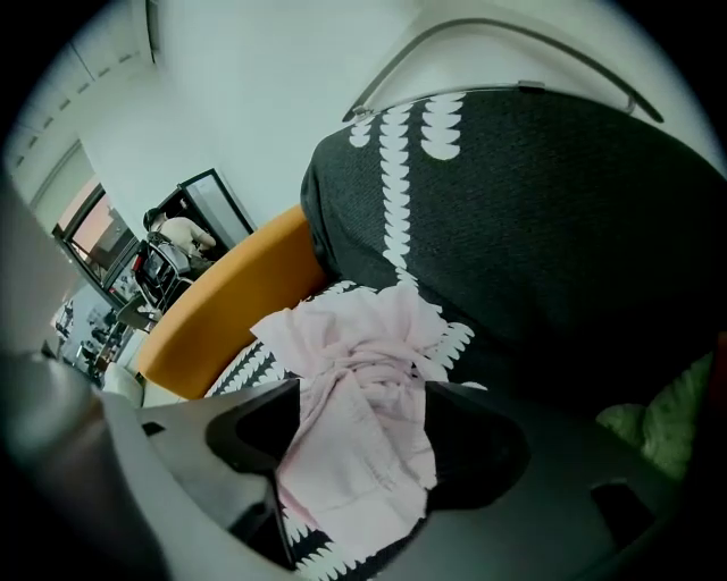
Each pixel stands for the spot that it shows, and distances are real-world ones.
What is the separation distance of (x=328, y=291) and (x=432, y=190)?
306mm

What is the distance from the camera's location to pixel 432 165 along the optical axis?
165mm

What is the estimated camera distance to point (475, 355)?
0.210 metres

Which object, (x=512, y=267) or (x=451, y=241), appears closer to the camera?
(x=512, y=267)

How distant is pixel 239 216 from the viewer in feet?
4.067

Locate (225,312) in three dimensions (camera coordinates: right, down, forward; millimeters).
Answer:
(-296, 47, 304)

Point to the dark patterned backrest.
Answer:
(534, 228)

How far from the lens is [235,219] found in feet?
4.072

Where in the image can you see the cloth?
(364,364)

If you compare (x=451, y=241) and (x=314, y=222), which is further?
(x=314, y=222)

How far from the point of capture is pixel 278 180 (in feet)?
1.877

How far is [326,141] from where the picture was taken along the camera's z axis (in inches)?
10.70

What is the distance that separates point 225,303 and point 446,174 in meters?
0.436

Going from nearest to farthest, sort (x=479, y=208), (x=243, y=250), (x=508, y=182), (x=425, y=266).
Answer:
1. (x=508, y=182)
2. (x=479, y=208)
3. (x=425, y=266)
4. (x=243, y=250)

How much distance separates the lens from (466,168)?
0.142 meters

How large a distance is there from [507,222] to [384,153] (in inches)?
7.03

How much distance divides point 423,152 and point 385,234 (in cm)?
12.8

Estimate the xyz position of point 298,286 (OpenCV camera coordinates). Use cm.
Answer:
(-16.4, -1.0, 40.7)

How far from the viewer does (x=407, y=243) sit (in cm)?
24.3
